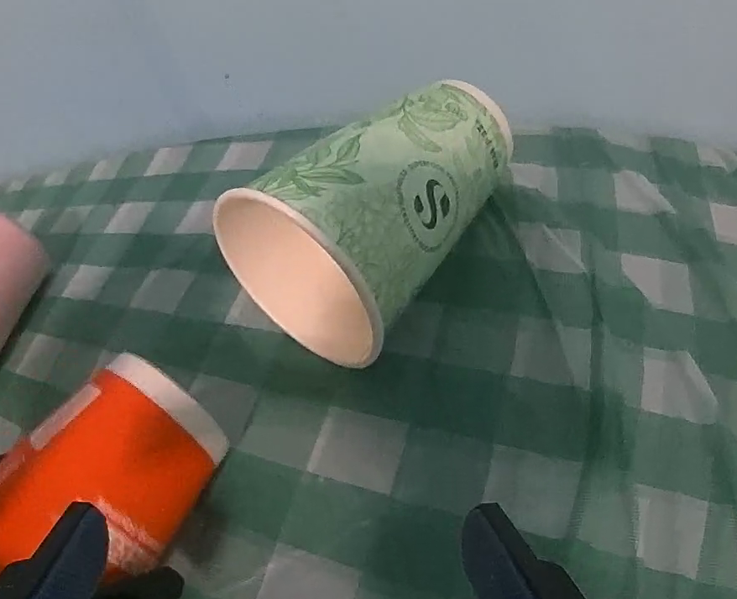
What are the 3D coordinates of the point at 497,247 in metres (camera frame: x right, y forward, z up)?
(0.062, 0.243, 0.026)

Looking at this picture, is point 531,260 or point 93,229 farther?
point 93,229

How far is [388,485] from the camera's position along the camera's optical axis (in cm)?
18.4

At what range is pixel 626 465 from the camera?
0.17 metres

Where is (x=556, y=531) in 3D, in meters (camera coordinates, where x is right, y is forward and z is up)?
(0.068, 0.160, -0.077)

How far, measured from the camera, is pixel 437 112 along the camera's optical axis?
0.21 m

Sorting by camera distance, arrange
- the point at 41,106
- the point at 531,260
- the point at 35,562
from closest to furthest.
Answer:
1. the point at 35,562
2. the point at 531,260
3. the point at 41,106

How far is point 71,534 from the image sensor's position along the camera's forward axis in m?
0.08

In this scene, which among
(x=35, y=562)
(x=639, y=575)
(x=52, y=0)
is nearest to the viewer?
(x=35, y=562)

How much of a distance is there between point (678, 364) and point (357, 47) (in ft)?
0.80

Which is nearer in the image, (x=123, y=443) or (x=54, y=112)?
(x=123, y=443)

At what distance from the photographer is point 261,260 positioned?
0.22 metres

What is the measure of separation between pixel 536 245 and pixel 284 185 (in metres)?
0.13

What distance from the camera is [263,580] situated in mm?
168

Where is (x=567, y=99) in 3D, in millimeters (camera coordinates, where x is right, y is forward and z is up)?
(123, 283, 123)

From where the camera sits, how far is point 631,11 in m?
0.22

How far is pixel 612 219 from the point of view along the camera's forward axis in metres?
0.24

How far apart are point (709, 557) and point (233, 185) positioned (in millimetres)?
321

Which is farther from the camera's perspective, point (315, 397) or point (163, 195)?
point (163, 195)

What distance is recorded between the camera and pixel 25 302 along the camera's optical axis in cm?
28.7

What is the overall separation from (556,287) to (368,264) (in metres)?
0.10

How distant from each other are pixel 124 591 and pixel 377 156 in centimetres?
17.3

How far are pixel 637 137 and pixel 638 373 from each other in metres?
0.16
